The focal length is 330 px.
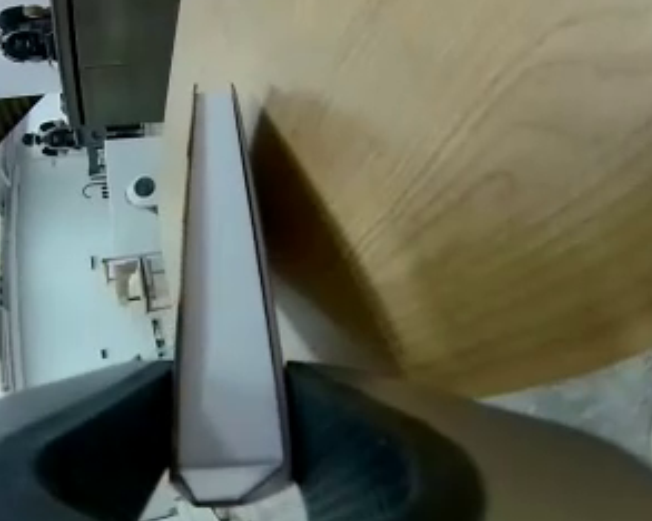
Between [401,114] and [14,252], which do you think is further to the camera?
[14,252]

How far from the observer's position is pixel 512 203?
0.372ft

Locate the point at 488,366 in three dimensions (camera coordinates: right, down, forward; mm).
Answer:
(67, 43, 137)

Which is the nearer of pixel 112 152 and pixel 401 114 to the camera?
pixel 401 114

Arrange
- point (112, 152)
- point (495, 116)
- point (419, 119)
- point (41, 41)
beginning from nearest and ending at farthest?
point (495, 116) < point (419, 119) < point (41, 41) < point (112, 152)

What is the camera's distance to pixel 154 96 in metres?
1.298

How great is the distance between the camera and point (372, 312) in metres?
0.188

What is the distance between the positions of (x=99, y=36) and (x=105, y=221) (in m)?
4.899

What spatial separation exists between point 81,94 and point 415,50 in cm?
158.1

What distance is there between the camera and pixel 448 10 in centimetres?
10.5

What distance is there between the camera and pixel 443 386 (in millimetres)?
158

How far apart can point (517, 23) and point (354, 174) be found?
0.101m

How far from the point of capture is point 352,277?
0.642 feet

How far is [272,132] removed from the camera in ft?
0.747

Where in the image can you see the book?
(228, 283)

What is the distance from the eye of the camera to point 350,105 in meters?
0.161

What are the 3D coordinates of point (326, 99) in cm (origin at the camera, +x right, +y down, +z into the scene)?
(0.3, -8.9, 17.4)

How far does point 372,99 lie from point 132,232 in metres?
2.708
